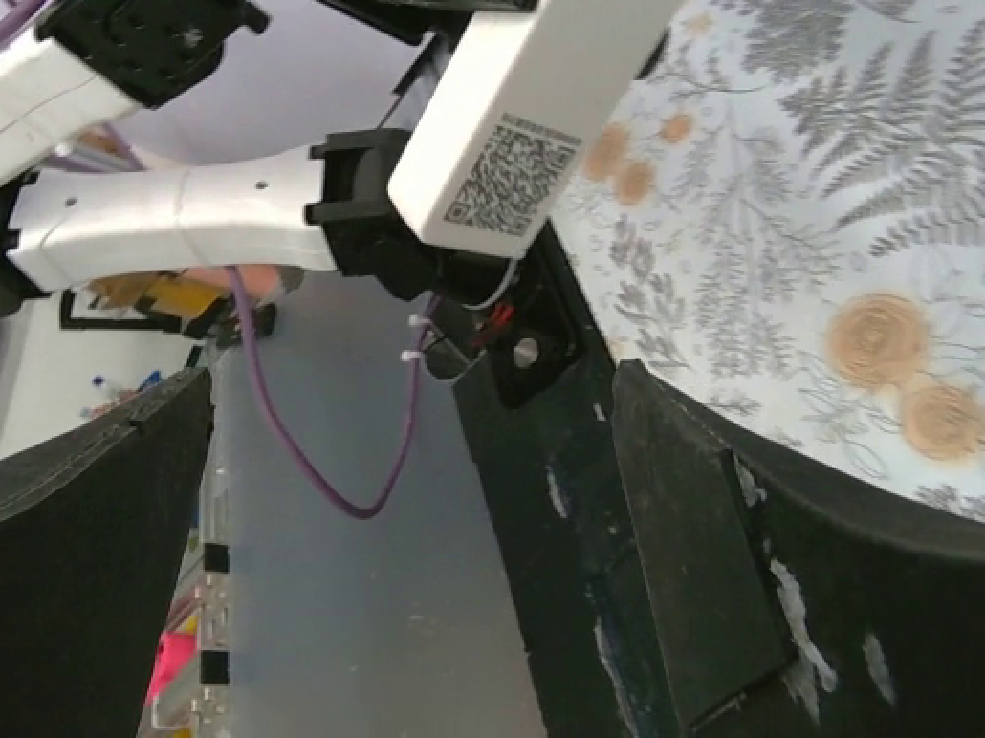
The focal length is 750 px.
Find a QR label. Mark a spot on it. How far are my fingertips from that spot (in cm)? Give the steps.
Where the fingertips would meet: pixel (412, 384), depth ≈ 14.9 cm
QR label: pixel (519, 173), depth ≈ 16.9 cm
Forward = object depth - fingertip depth = 16.9 - 14.9 = 2.0 cm
Right of the fingertips ≈ 2.4 cm
Down from the fingertips ≈ -4.5 cm
Distance = sqrt(forward^2 + right^2 + down^2) = sqrt(2.0^2 + 2.4^2 + (-4.5)^2) = 5.5 cm
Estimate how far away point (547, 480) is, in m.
0.431
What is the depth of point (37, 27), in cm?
31.4
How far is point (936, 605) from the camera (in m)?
0.056
